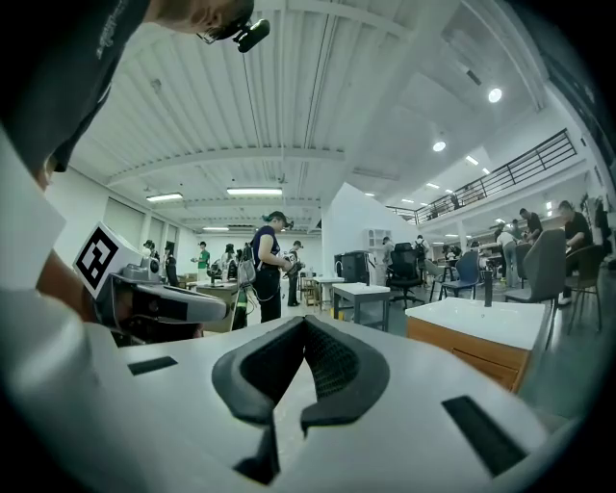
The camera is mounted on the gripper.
**Report the depth value at the spot at pixel 396,316.**
About 1.78 meters

**what is distance of the spot at pixel 397,328 to the camera**
About 1.43 meters

**How far does the spot at pixel 238,129 lie from the point of view of this shot?**
About 1.65 meters

**What is the depth value of the spot at pixel 221,148?**
About 1.97 meters

**Compute the norm of the vector from the spot at pixel 221,148 to the spot at pixel 397,328.**
About 3.62 meters

